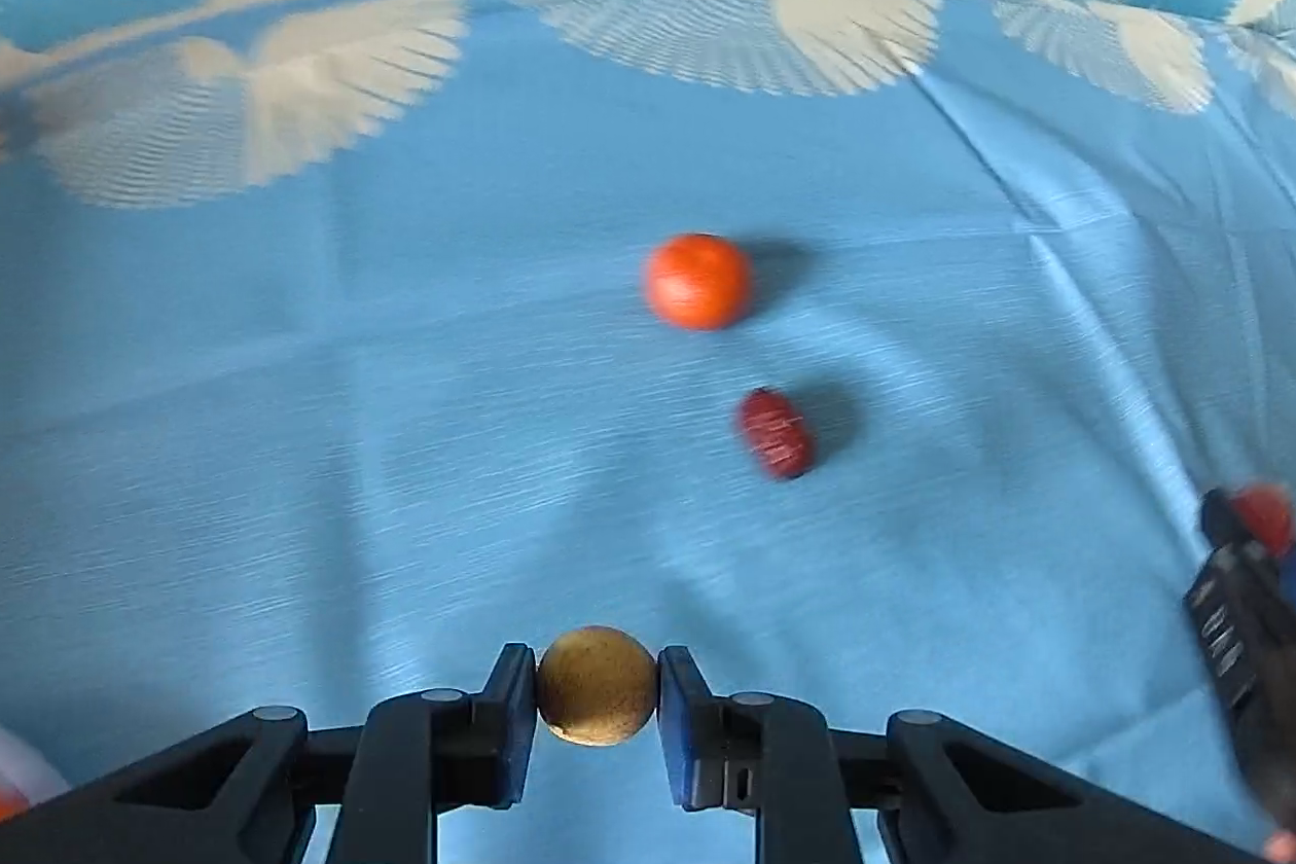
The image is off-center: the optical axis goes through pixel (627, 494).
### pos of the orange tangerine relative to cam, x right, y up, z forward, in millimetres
(33, 69, 258)

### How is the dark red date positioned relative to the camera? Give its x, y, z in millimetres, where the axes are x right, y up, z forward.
(55, 14, 239)

